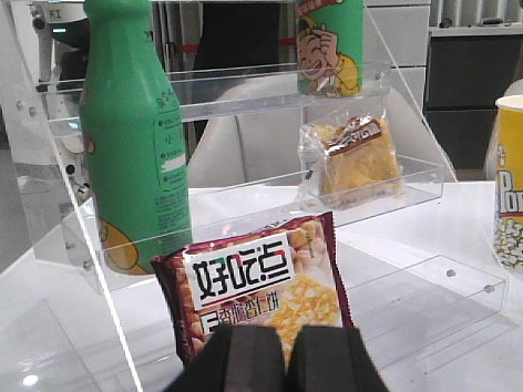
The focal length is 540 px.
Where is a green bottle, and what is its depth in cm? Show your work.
Pixel: (129, 107)
Edges: (84, 142), (182, 127)
Size in pixels = sqrt((182 - 84)**2 + (142 - 127)**2) = 99 px
Actual size ~ 6.3 cm
Depth = focal length * actual size / size in pixels = 540 * 6.3 / 99 = 34.4 cm
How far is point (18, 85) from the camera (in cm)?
41.3
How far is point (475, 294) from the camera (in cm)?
55.3
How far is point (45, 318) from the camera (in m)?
0.536
